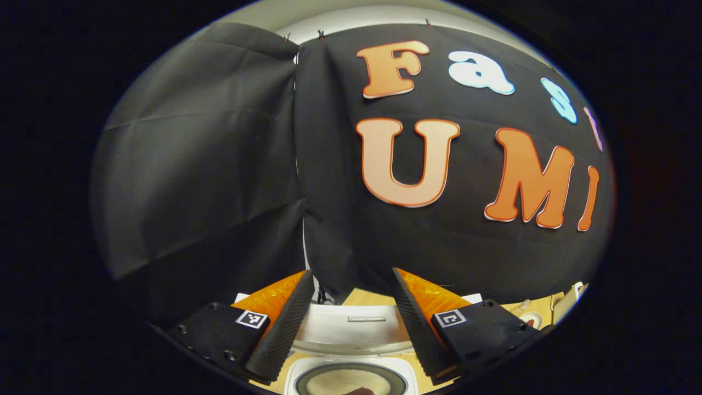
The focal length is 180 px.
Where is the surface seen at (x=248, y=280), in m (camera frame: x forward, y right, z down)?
(0.548, -0.410, 0.368)

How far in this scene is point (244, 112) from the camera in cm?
46.2

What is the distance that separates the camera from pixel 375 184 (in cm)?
61.6

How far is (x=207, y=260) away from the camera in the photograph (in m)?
0.376

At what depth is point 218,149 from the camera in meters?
0.399

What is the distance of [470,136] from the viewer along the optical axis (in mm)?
394

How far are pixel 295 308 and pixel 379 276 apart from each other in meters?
0.692

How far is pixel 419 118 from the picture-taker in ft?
1.538

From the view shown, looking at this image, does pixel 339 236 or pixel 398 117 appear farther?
pixel 339 236

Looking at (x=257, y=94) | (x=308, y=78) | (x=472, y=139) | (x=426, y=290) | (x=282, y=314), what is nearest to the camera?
(x=282, y=314)

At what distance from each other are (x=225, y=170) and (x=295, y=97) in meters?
0.529

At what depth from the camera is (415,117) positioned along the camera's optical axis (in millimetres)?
474

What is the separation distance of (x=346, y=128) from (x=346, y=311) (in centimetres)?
69.4

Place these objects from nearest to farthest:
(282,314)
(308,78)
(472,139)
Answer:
1. (282,314)
2. (472,139)
3. (308,78)

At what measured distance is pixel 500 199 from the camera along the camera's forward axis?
0.373 m

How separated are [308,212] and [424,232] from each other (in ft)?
1.786

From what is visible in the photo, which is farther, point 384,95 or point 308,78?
point 308,78

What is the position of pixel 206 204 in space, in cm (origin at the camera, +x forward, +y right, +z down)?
(37.9, -41.3, 1.4)

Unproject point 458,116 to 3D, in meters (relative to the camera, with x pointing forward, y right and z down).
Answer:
(0.397, 0.326, -0.284)

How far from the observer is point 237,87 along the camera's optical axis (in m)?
0.398

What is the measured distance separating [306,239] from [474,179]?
2.667ft

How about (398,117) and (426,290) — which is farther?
(398,117)

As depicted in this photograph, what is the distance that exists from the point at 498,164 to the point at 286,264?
96.5 centimetres
